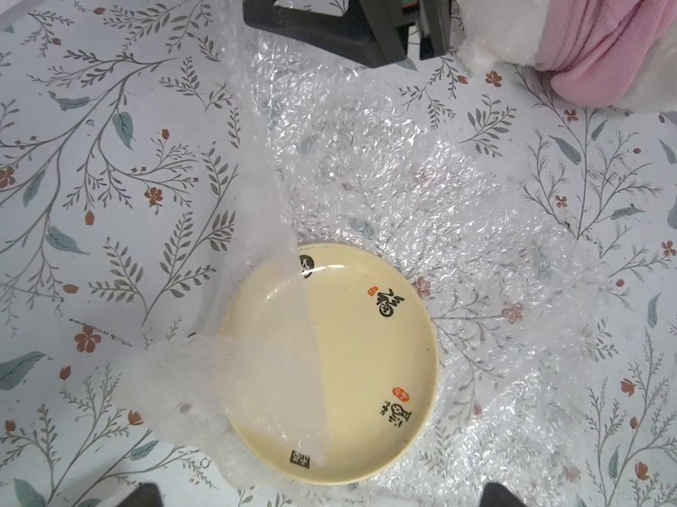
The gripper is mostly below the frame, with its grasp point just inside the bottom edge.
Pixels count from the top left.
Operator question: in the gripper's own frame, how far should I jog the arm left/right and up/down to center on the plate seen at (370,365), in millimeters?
You'd move 31 millimeters to the right and 64 millimeters down.

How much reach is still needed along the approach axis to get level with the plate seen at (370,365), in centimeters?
Approx. 14 centimeters.

